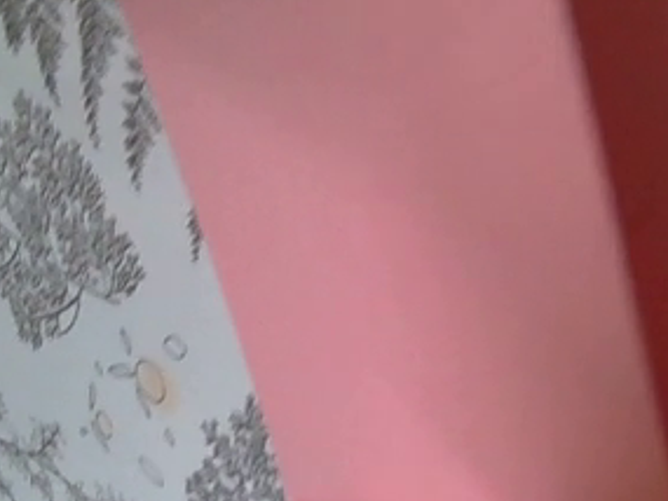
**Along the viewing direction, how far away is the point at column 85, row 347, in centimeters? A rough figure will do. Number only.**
20

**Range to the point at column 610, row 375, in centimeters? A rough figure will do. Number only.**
8

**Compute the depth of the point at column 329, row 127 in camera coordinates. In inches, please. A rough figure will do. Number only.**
4

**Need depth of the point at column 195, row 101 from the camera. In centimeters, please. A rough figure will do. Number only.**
13

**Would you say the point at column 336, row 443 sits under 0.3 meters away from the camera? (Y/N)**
Y.

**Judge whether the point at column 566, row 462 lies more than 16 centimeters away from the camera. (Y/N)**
N.

